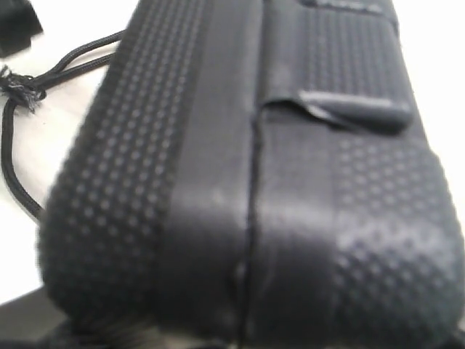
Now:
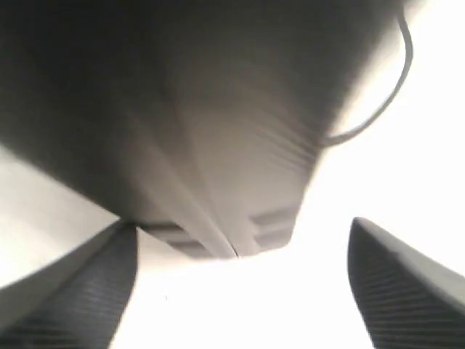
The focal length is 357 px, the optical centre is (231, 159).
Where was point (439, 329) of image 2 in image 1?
on the gripper
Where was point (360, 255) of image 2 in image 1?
on the gripper
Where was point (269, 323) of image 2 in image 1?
out of view
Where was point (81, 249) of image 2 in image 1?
on the gripper
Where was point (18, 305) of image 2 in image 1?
on the gripper
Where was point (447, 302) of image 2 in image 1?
on the gripper
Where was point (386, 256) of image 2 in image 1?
on the gripper
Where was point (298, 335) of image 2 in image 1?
out of view
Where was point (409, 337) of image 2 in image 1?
on the gripper
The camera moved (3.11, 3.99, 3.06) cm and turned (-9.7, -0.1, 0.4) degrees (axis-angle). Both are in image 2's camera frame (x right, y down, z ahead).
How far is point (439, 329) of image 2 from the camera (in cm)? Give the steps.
Same point in image 1: it moves with the camera, so can't triangulate
Depth ≈ 6.9 cm
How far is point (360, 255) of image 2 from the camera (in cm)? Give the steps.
Same point in image 1: it moves with the camera, so can't triangulate
Depth ≈ 10.7 cm
